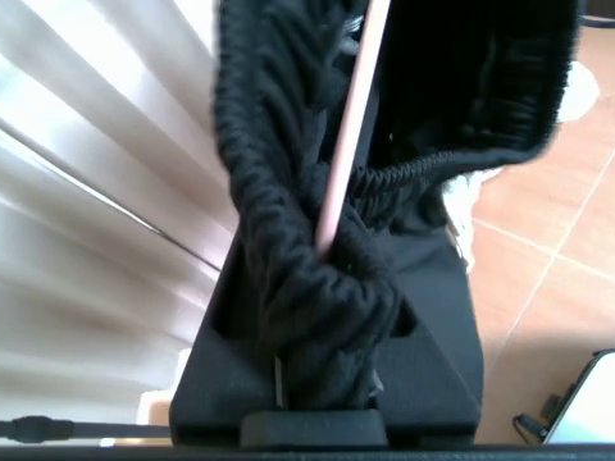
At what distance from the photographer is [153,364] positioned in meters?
1.338

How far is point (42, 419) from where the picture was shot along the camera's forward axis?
532 millimetres

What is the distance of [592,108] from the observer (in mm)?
1363

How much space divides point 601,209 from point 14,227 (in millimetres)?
1473

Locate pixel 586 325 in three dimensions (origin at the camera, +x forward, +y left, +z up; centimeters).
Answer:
(111.9, -70.4, -24.3)

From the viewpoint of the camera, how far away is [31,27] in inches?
27.14

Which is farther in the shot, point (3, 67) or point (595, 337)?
point (595, 337)

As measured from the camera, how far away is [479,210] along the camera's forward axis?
132.9cm

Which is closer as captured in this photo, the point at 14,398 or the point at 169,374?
the point at 14,398

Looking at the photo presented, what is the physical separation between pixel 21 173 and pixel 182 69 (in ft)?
1.435

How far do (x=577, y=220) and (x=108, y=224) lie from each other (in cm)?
126.5

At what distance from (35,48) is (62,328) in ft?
2.122

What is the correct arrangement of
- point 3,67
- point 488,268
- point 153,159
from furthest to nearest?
point 488,268 > point 153,159 > point 3,67

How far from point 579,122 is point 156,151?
4.143 feet

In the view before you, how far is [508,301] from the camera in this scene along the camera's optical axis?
1207mm

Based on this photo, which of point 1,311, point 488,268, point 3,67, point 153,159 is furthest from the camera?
point 488,268

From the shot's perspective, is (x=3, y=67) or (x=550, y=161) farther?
(x=550, y=161)

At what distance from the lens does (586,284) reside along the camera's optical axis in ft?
3.809

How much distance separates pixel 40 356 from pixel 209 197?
2.018 ft

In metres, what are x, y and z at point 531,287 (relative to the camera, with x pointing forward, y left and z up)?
(1.203, -0.612, -0.158)

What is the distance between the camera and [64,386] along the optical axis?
106.8 cm

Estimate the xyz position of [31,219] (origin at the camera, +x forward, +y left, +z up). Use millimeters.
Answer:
(804, 570, 23)

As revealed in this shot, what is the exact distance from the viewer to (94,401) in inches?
46.77
